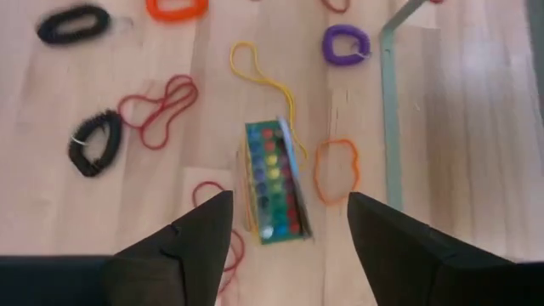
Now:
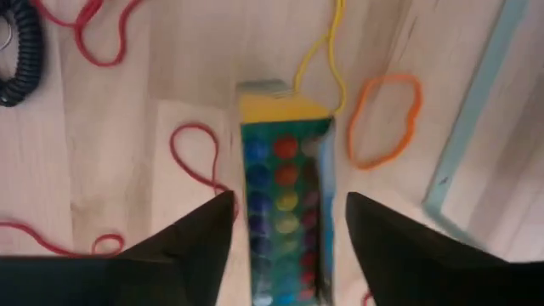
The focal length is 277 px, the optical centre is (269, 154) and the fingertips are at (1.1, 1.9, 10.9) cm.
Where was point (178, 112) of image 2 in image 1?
[199, 175]
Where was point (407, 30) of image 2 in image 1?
[335, 114]
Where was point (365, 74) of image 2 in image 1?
[317, 141]
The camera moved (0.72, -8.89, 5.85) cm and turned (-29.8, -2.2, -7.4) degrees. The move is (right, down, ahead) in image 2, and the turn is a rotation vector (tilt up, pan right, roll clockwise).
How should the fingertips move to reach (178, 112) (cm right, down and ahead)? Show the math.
Same point in image 1: (199, 175)
Lens distortion: small
Corrected for the turn = (199, 175) rotated by (29.8, 2.2, 7.4) degrees = (211, 13)
Shift in y = 13 − 112 = -99 px
Pixels from centre = 13 − 154 = -141 px
Depth = (focal length × move down − pixels from centre × move ahead) ÷ shift = (277 × (-8.89) − (-141) × 5.85) ÷ (-99) = (-2462.53 − (-824.85)) ÷ (-99) = -1637.68 ÷ (-99) = 16.5 cm
Right of the camera = (x − centre x) × depth ÷ focal length = (178 − 269) × 16.5 ÷ 277 = -5.4 cm
Down from the camera = (y − centre y) × depth ÷ focal length = (112 − 154) × 16.5 ÷ 277 = -2.5 cm
Offset = (right, down, depth) − fingertips = (-5.4, -2.5, 16.5) − (1.1, 1.9, 10.9) = (-6.5, -4.4, 5.6) cm
Between the fingers? no
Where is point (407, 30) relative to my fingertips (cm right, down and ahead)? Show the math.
Same point in image 1: (335, 114)
Lens distortion: small
Corrected for the turn = (335, 114) rotated by (29.8, 2.2, 7.4) degrees = (381, -50)
Shift in y = -50 − 30 = -80 px
Pixels from centre = -50 − 154 = -204 px
Depth = (focal length × move down − pixels from centre × move ahead) ÷ shift = (277 × (-8.89) − (-204) × 5.85) ÷ (-80) = (-2462.53 − (-1193.4)) ÷ (-80) = -1269.13 ÷ (-80) = 15.9 cm
Right of the camera = (x − centre x) × depth ÷ focal length = (407 − 269) × 15.9 ÷ 277 = 7.9 cm
Down from the camera = (y − centre y) × depth ÷ focal length = (30 − 154) × 15.9 ÷ 277 = -7.1 cm
Offset = (right, down, depth) − fingertips = (7.9, -7.1, 15.9) − (1.1, 1.9, 10.9) = (6.8, -9.0, 5.0) cm
Between the fingers? no
